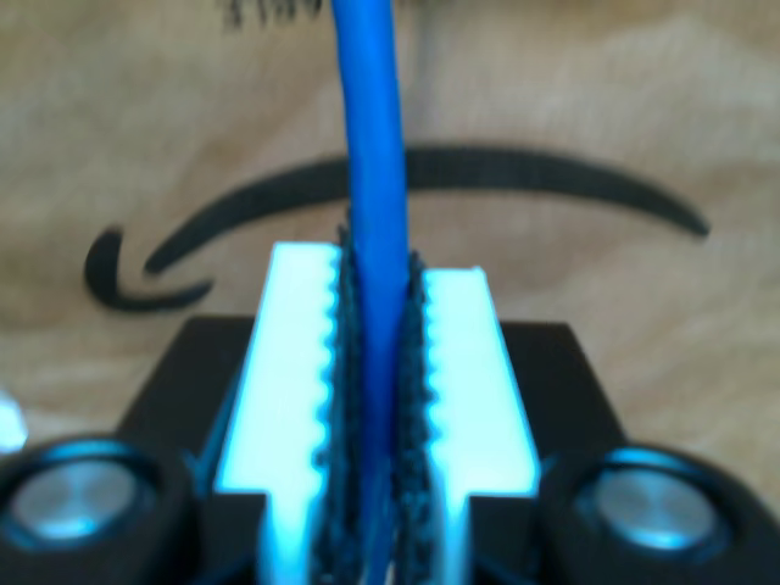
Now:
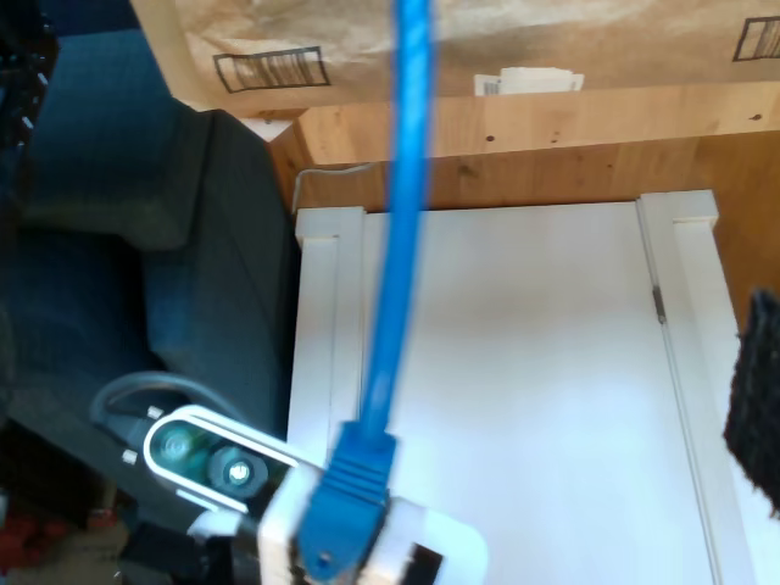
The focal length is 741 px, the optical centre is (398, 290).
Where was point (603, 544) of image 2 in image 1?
out of view
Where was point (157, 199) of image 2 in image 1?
out of view
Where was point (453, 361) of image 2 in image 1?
out of view
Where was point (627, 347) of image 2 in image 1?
out of view
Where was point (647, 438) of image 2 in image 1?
out of view
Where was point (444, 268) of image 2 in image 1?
out of view
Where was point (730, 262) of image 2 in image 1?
out of view
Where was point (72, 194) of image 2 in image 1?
out of view
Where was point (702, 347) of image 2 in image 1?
out of view
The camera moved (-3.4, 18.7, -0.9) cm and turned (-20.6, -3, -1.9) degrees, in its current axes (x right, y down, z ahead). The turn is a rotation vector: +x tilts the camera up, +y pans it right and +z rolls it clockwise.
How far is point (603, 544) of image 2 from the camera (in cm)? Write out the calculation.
Match in image 1: out of view, so can't triangulate
Depth by eye ~ 163.9 cm
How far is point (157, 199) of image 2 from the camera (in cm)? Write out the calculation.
Match in image 1: out of view, so can't triangulate
Depth by eye ~ 108.6 cm
